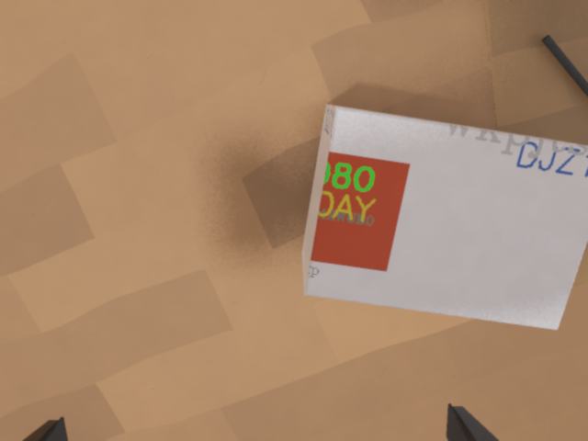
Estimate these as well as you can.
From the viewpoint of this photo, pixel (118, 372) is 244 millimetres away.
The distance from the camera to the box at pixel (445, 218) comes out to 168 millimetres.
Pixel (130, 273) appears at a camera distance of 229 millimetres.
The distance between the lens and pixel (334, 436) is 255 millimetres.
The distance of pixel (118, 372) from pixel (334, 436) is about 123 millimetres.
The scene depth at pixel (100, 255) is 227 millimetres.
From pixel (44, 253) to pixel (129, 118) it is 81 millimetres.
Seen from the camera, pixel (452, 288) lies at a depth of 176 millimetres.
